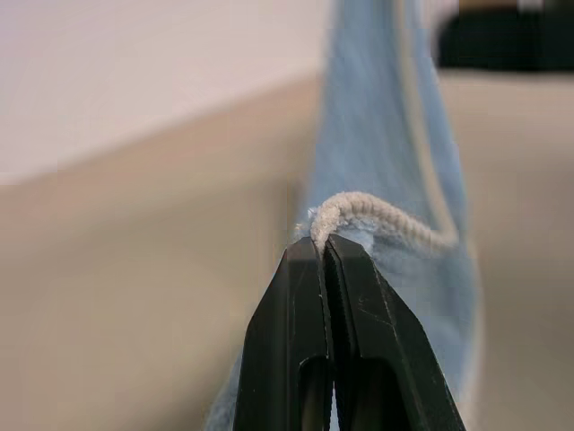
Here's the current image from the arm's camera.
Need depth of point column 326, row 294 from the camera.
Point column 326, row 294 sits about 7.4 cm away.
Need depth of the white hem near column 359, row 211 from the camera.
The white hem near column 359, row 211 sits about 11.9 cm away.
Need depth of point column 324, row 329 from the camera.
Point column 324, row 329 sits about 6.3 cm away.
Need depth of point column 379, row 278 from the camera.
Point column 379, row 278 sits about 7.3 cm away.
